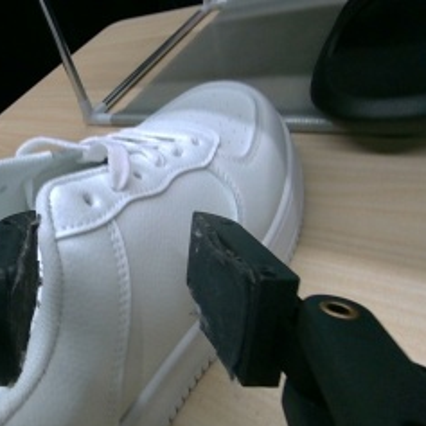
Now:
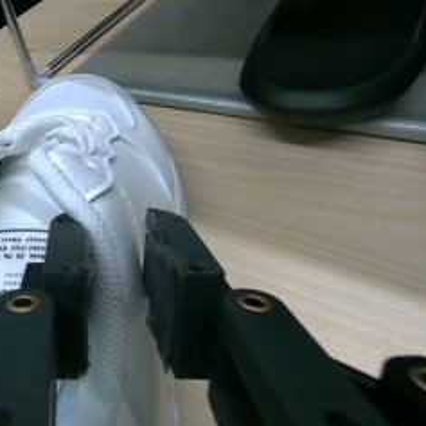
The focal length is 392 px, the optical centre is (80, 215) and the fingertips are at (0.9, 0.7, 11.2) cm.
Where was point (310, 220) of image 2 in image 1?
[418, 232]
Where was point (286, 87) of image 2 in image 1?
[366, 96]
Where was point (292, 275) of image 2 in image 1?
[410, 293]
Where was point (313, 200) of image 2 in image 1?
[418, 211]
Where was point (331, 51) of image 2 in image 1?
[411, 55]
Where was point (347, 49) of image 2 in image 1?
out of view
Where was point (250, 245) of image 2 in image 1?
[353, 263]
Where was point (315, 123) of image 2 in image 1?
[405, 130]
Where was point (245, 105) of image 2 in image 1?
[319, 119]
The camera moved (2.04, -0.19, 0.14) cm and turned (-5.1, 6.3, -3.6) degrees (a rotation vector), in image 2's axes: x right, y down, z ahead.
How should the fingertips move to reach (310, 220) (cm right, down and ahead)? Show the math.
In image 1: (418, 232)
Lens distortion: small
Corrected for the turn = (418, 232) rotated by (5.1, -6.3, 3.6) degrees = (348, 215)
Disparity in x = 348 - 310 = 38 px
Pixels from centre = 348 - 80 = 268 px
Depth = (focal length * move right - pixels from centre * move ahead) / disparity = (392 * 2.04 - 268 * 0.14) / 38 = (799.68 - 37.52) / 38 = 762.16 / 38 = 20.1 cm
Right of the camera = (x - centre x) * depth / focal length = (310 - 80) * 20.1 / 392 = 11.8 cm
Down from the camera = (y - centre y) * depth / focal length = (220 - 215) * 20.1 / 392 = 0.3 cm
Offset = (right, down, depth) - fingertips = (11.8, 0.3, 20.1) - (0.9, 0.7, 11.2) = (10.9, -0.4, 8.9) cm
If I closed now, would that point be between the fingertips? no
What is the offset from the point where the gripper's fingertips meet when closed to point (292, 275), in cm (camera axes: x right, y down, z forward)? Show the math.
In image 1: (410, 293)
Lens distortion: small
Corrected for the turn = (410, 293) rotated by (5.1, -6.3, 3.6) degrees = (334, 270)
Disparity in x = 334 - 292 = 42 px
Pixels from centre = 334 - 80 = 254 px
Depth = (focal length * move right - pixels from centre * move ahead) / disparity = (392 * 2.04 - 254 * 0.14) / 42 = (799.68 - 35.56) / 42 = 764.12 / 42 = 18.2 cm
Right of the camera = (x - centre x) * depth / focal length = (292 - 80) * 18.2 / 392 = 9.8 cm
Down from the camera = (y - centre y) * depth / focal length = (275 - 215) * 18.2 / 392 = 2.8 cm
Offset = (right, down, depth) - fingertips = (9.8, 2.8, 18.2) - (0.9, 0.7, 11.2) = (8.9, 2.1, 7.0) cm
If I closed now, would that point be between the fingertips? no
